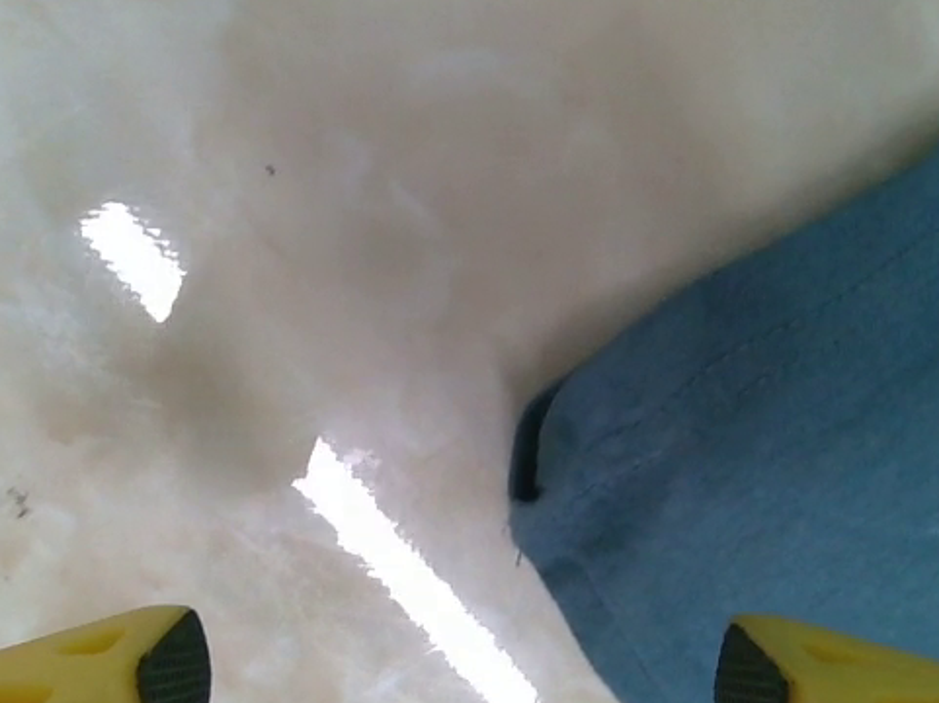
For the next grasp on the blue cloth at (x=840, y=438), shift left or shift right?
Going by the photo, right.
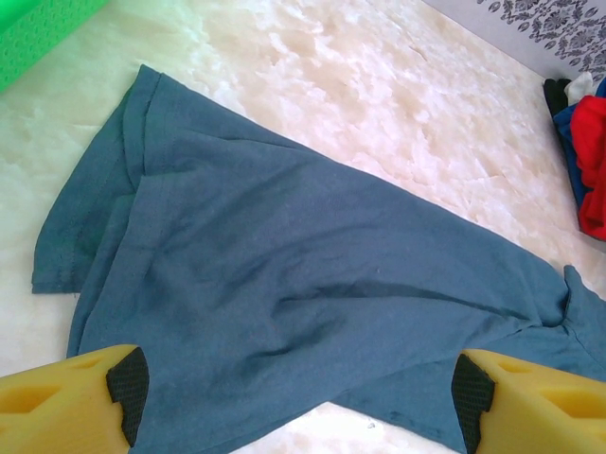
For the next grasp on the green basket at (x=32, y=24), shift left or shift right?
Going by the photo, left.
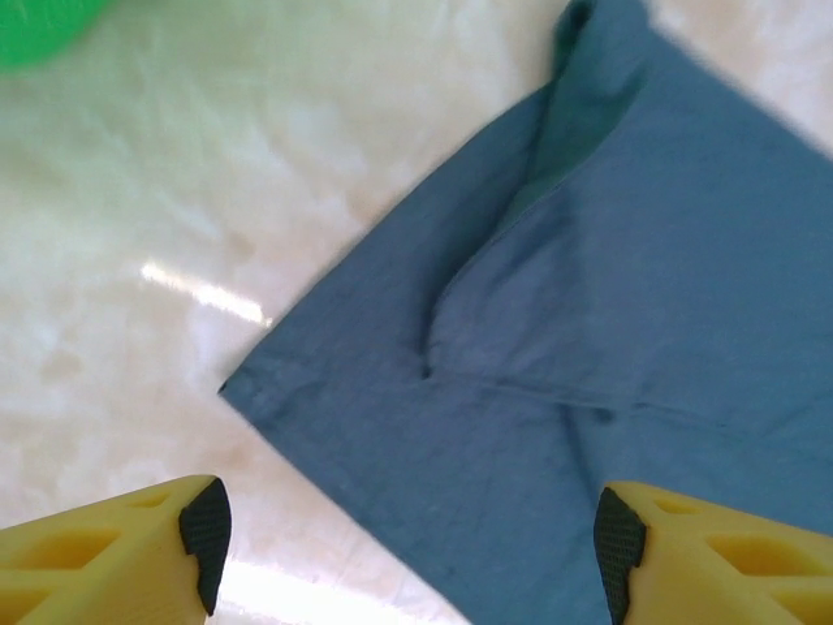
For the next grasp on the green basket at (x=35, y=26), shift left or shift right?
Going by the photo, left.
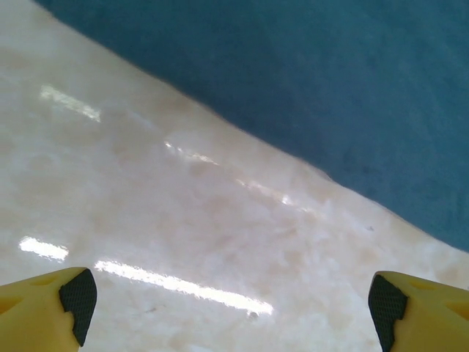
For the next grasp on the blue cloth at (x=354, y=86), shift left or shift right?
Going by the photo, right.
